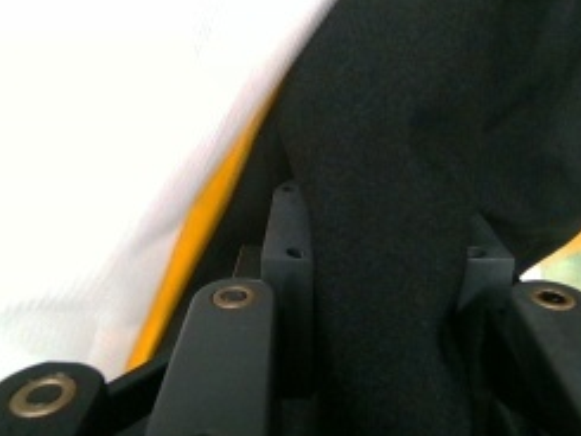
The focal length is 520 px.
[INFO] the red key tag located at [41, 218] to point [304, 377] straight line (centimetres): No red key tag in this image
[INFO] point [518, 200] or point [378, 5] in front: point [378, 5]
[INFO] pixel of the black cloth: [423, 231]
